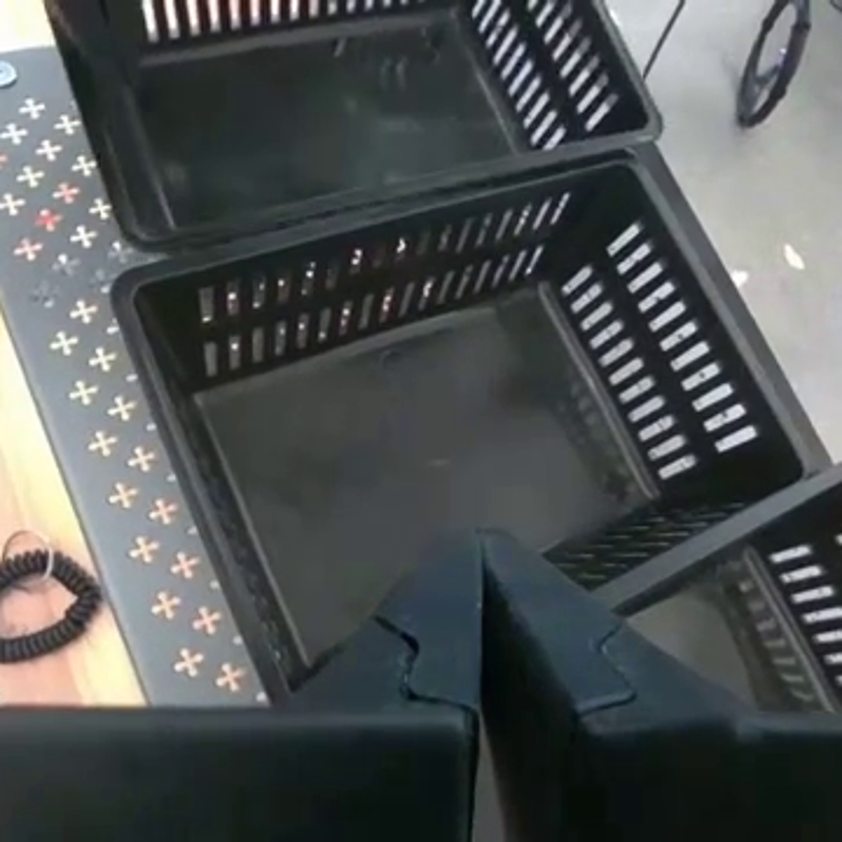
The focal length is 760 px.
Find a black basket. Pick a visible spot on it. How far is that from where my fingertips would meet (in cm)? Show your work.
Where the fingertips would meet: at (485, 554), depth ≈ 10.9 cm
Black basket: at (281, 113), depth ≈ 25.7 cm
Forward = object depth − fingertip depth = 25.7 − 10.9 = 14.8 cm
Right of the fingertips ≈ -5.5 cm
Down from the fingertips ≈ -12.5 cm
Total distance = √(forward² + right² + down²) = √(14.8² + (-5.5)² + (-12.5)²) = 20.1 cm
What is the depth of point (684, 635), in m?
0.245
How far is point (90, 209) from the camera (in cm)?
22.8
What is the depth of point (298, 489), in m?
0.217
